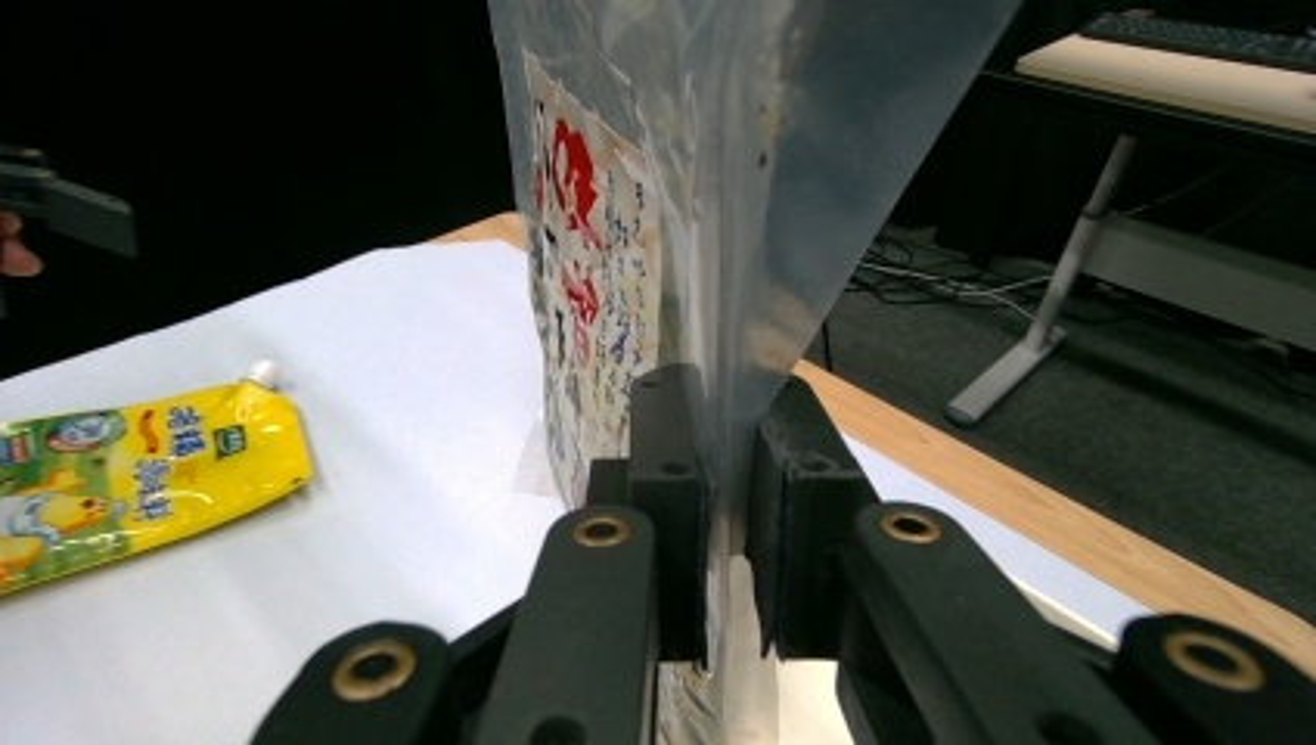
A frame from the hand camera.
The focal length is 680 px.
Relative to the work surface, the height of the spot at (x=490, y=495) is 0.000 m.
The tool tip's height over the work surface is 0.270 m.
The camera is 0.345 m above the work surface.
